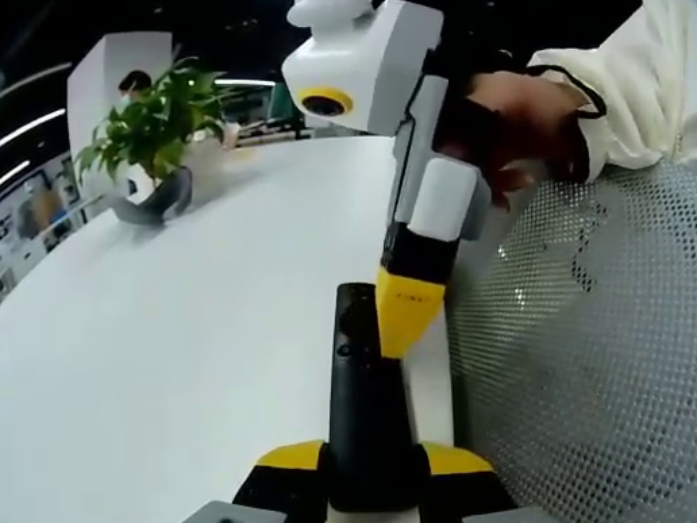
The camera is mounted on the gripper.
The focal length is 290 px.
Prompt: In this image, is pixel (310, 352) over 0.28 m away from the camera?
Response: no

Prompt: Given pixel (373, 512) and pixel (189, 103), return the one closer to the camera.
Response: pixel (373, 512)

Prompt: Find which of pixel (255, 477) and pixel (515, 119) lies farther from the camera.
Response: pixel (515, 119)

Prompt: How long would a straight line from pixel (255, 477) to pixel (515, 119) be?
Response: 0.164 m

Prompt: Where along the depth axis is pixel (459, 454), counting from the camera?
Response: 0.077 m

